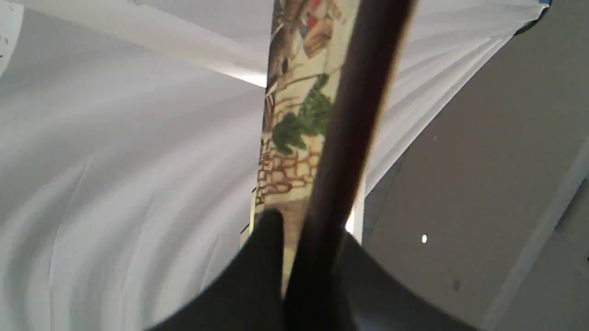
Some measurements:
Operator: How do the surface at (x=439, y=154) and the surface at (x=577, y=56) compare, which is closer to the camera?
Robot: the surface at (x=577, y=56)
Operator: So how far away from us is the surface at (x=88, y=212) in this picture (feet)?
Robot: approx. 4 feet
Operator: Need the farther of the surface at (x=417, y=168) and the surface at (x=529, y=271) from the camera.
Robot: the surface at (x=417, y=168)
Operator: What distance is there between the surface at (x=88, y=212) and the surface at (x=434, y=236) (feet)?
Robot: approx. 9 feet
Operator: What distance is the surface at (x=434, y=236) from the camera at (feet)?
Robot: approx. 11 feet
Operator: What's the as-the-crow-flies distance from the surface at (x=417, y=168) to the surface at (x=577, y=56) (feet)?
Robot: approx. 5 feet
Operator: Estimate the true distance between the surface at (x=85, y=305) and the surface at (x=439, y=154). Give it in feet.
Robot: approx. 9 feet
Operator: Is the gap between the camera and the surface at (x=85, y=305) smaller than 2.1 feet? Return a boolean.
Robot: false
